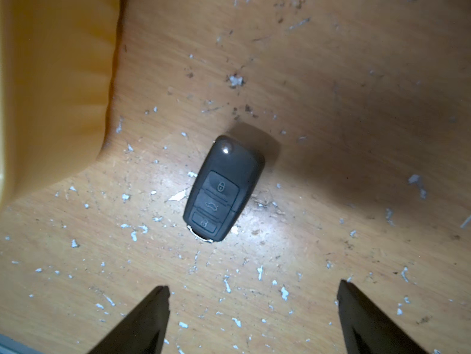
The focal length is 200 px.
fingertips nearer the shallow yellow bin at (x=49, y=94) or the black car key at (x=223, y=189) = black car key
